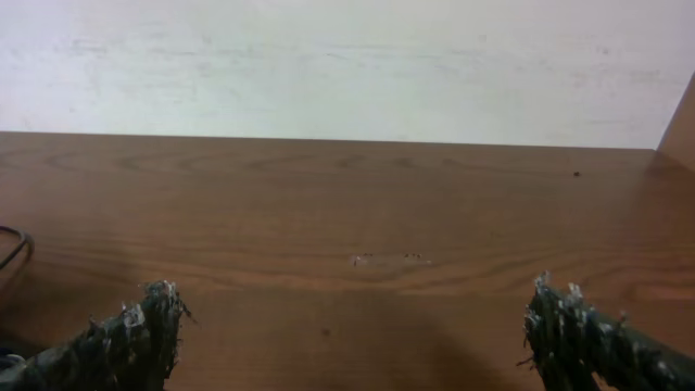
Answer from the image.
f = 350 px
the camera and the spot at pixel (522, 279) less than 20 centimeters apart? Write 1 for yes and 0 for no. Answer: 0
Estimate the real-world distance between the spot at pixel (399, 354) and the spot at pixel (339, 46). Roughly is fine. Answer: 44 centimeters
Please report the distance between the lens and the spot at pixel (520, 70). Roughly is fine. Answer: 55 centimeters
Let me know how far beyond the spot at pixel (399, 354) the spot at pixel (324, 206) sits along the viewing direction. Roughly is fine. Answer: 17 centimeters
Is the spot at pixel (294, 203) more remote from the camera than the spot at pixel (339, 46)? Write 1 for yes and 0 for no. Answer: 0
Work out how far the spot at pixel (595, 270) is from the camera's viewpoint. Roughly is fine. Answer: 35 centimeters
How much distance lies between the spot at pixel (520, 70) and the spot at pixel (324, 206), point to point? Roughly is fine. Answer: 39 centimeters
Let me check the distance from the spot at pixel (294, 203) to the spot at pixel (595, 270). Roughly is fine. Answer: 33 centimeters
